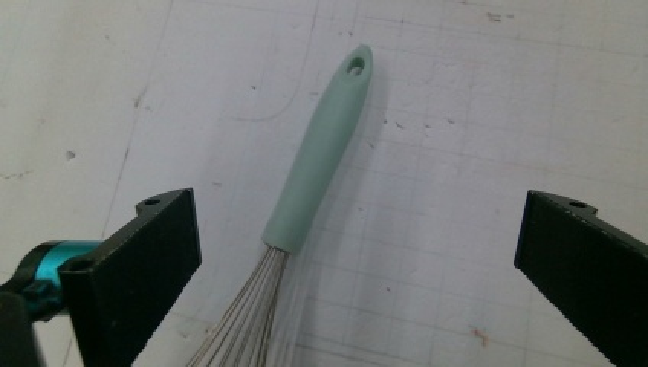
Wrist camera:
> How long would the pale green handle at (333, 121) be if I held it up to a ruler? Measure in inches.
4.9 in
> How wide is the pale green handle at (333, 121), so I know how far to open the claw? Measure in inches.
0.9 in
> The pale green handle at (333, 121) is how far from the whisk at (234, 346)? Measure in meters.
0.138 m
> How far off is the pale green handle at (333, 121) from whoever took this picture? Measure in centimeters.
18.1 cm
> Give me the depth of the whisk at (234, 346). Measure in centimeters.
18.7 cm
